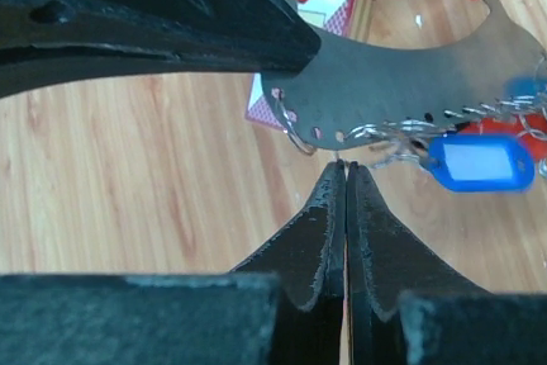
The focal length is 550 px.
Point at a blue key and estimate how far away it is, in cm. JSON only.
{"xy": [479, 164], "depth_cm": 16.9}
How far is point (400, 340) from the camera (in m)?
0.040
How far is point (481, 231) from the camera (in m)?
0.272
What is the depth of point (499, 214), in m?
0.267
